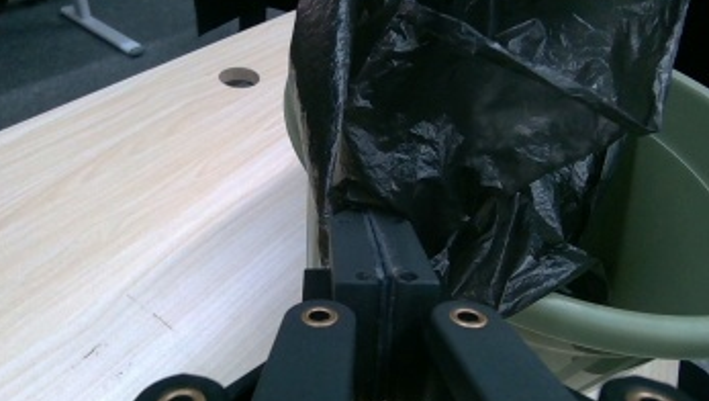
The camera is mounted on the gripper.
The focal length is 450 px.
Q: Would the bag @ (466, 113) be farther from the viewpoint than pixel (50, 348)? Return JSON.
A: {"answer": false}
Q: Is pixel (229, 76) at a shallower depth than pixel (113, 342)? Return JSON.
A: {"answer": false}
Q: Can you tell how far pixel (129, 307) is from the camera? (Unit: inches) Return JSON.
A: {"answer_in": 12.0}
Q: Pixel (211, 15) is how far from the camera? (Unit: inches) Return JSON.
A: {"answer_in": 65.2}
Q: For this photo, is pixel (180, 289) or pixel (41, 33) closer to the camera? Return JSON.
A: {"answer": "pixel (180, 289)"}
